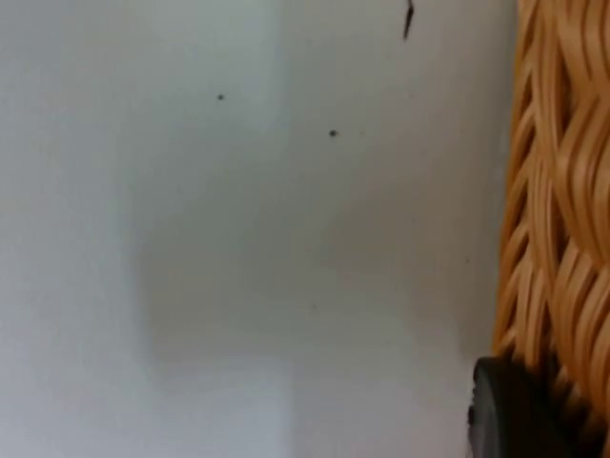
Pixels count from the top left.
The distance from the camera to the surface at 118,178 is 10.4 cm.
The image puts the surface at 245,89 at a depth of 10.5 cm.
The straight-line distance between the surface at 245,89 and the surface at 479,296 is 7.1 cm.
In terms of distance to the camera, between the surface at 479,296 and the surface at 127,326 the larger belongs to the surface at 479,296.
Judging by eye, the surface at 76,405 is 11.5 cm from the camera.
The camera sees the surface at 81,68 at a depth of 9.6 cm.
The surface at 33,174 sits 9.9 cm from the camera.
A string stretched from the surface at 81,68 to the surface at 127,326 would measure 4.8 cm.
